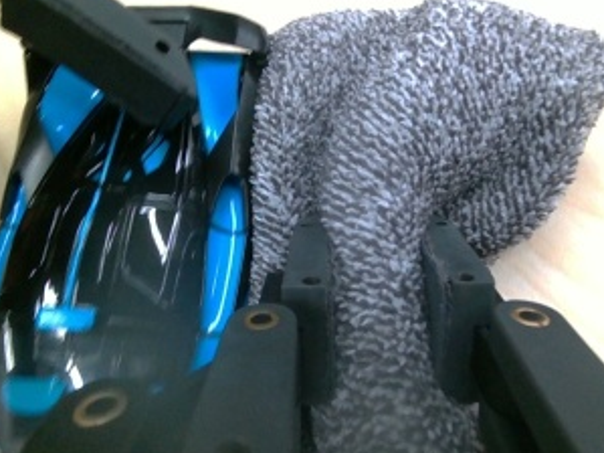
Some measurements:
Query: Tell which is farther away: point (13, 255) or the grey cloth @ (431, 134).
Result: point (13, 255)
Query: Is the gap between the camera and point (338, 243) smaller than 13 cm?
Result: yep
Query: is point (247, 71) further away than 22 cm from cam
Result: nope
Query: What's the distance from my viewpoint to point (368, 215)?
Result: 7.9 cm
